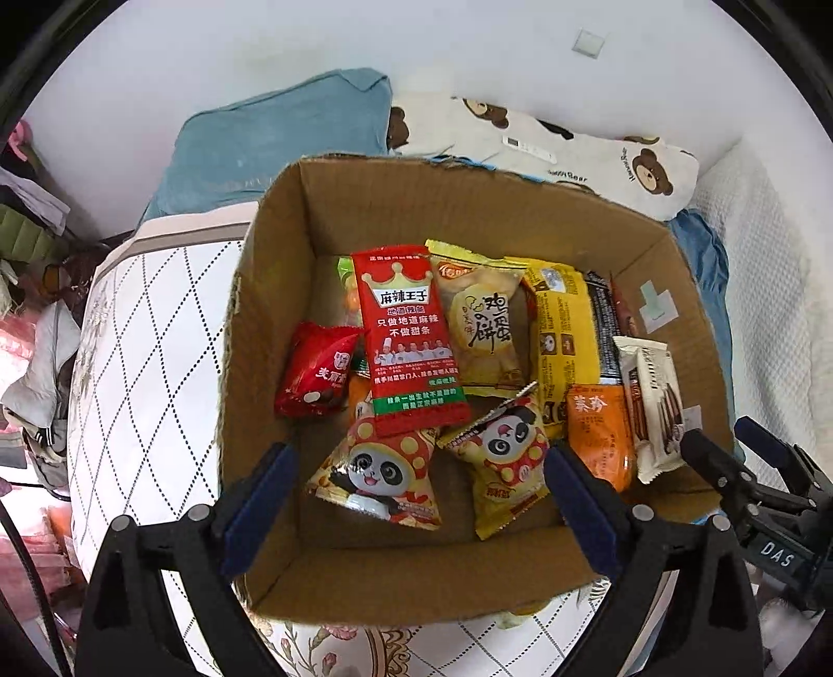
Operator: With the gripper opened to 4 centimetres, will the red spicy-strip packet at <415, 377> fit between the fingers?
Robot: No.
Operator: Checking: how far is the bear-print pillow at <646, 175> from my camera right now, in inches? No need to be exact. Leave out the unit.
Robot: 26
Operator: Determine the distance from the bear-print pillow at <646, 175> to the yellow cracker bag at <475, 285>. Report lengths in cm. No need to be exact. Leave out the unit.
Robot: 89
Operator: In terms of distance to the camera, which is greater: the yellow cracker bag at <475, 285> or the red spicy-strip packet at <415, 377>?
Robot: yellow cracker bag
